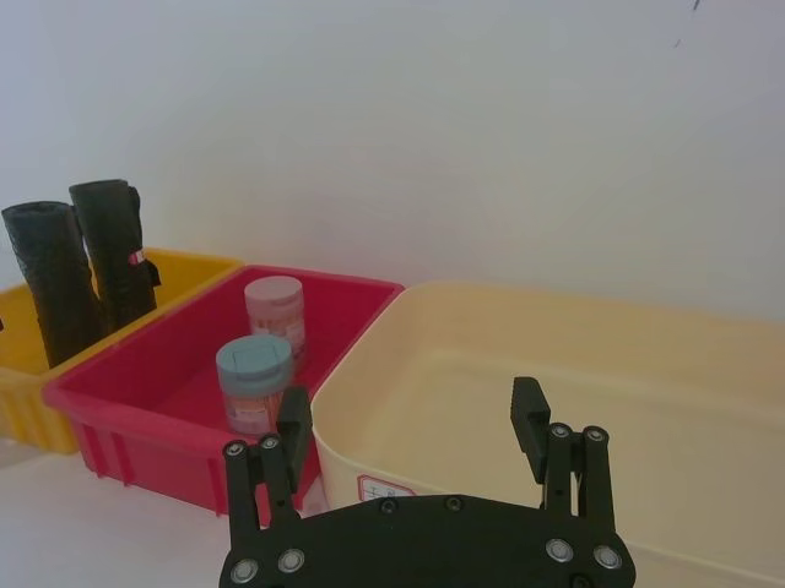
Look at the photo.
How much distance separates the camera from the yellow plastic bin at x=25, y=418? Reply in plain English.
Roughly 336 mm.

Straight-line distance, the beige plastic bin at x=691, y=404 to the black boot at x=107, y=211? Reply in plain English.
The distance is about 524 mm.

